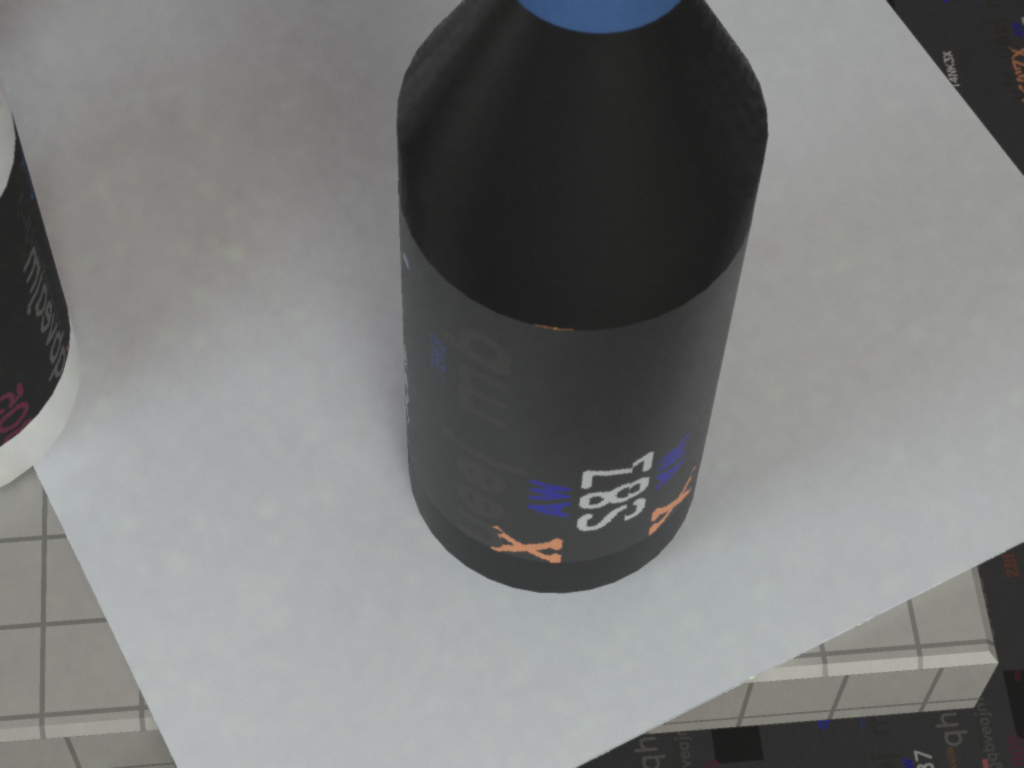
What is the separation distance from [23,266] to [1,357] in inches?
0.79

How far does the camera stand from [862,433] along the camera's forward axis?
47.5 centimetres

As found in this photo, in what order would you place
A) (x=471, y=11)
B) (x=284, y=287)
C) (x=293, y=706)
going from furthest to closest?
(x=284, y=287) > (x=293, y=706) > (x=471, y=11)

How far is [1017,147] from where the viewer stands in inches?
55.45

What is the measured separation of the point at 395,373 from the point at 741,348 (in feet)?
0.252

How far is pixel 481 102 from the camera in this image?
0.341 metres

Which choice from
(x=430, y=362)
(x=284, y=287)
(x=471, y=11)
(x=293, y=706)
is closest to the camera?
(x=471, y=11)

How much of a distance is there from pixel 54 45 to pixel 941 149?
0.212 metres

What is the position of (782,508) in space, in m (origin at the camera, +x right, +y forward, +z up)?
(0.057, 0.465, -0.026)

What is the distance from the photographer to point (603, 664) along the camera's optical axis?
1.465 feet

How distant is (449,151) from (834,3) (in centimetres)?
21.4

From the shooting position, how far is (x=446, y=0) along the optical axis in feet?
1.747

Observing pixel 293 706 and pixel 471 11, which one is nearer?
pixel 471 11

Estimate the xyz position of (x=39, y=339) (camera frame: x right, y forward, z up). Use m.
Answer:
(-0.095, 0.441, 0.009)

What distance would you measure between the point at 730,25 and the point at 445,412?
6.58 inches

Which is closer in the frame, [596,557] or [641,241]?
[641,241]

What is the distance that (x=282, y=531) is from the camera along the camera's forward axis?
0.460 metres

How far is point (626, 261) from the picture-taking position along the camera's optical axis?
1.143 feet

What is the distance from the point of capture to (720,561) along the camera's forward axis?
45.9cm

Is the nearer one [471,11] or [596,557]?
[471,11]

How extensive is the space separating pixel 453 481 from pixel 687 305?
0.080m

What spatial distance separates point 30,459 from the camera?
0.464 metres

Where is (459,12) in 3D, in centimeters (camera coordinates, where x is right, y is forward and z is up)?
(-0.8, 35.3, 6.0)
